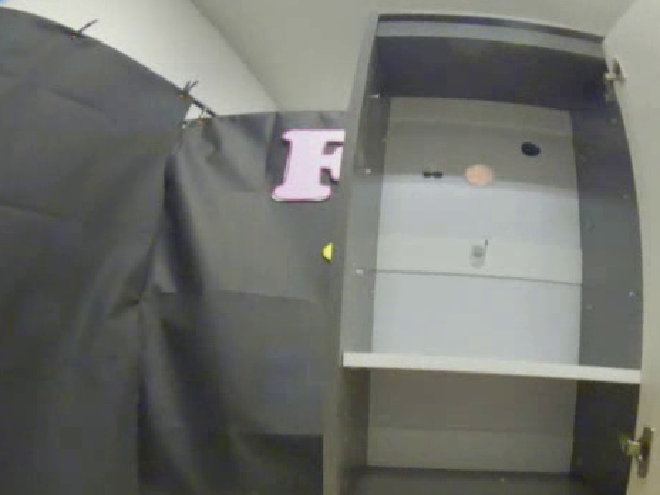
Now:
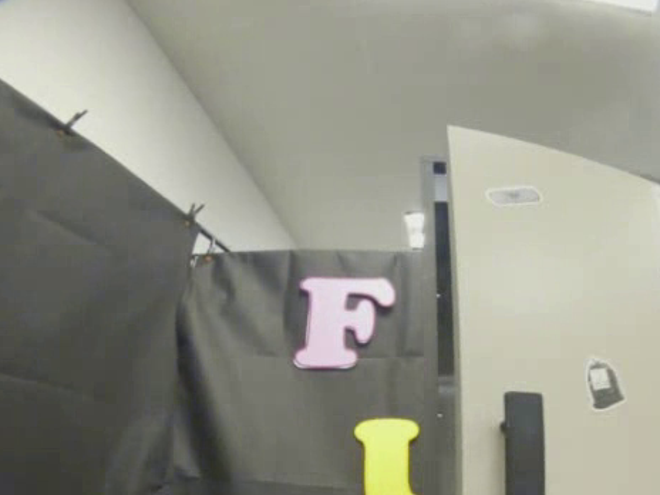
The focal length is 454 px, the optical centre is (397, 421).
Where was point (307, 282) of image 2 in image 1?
[289, 134]
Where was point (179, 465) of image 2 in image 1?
[158, 283]
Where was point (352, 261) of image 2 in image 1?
[332, 118]
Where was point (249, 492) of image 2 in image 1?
[219, 307]
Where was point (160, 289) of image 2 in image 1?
[153, 145]
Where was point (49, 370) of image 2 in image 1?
[44, 199]
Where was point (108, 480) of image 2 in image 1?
[89, 295]
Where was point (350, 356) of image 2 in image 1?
[324, 190]
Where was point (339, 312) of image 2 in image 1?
[316, 156]
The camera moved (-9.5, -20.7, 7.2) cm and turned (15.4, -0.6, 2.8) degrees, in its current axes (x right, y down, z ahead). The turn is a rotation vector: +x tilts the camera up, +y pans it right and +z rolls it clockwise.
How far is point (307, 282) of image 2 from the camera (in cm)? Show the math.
Match in image 1: (289, 134)
Lens distortion: too large to triangulate
Estimated depth ≈ 130.5 cm
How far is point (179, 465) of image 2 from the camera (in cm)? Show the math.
Match in image 1: (158, 283)
Lens distortion: too large to triangulate
Estimated depth ≈ 104.9 cm
